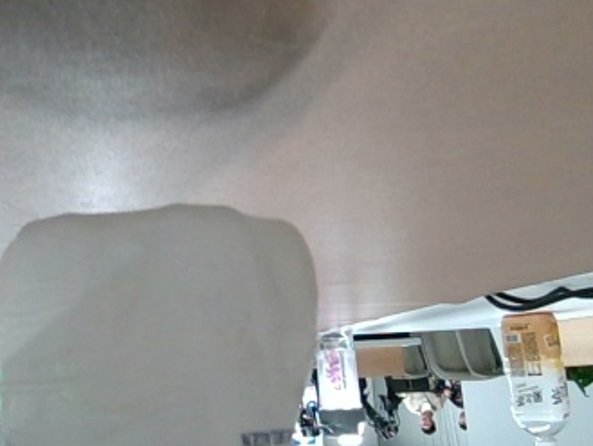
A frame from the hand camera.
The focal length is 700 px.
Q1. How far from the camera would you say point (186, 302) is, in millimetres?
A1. About 126 mm

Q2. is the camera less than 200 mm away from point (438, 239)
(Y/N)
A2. N

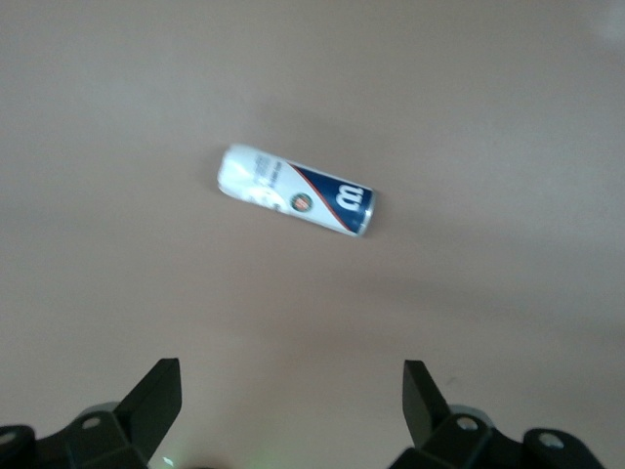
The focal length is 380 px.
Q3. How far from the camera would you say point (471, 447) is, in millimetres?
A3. About 95 mm

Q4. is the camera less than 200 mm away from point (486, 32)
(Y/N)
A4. N

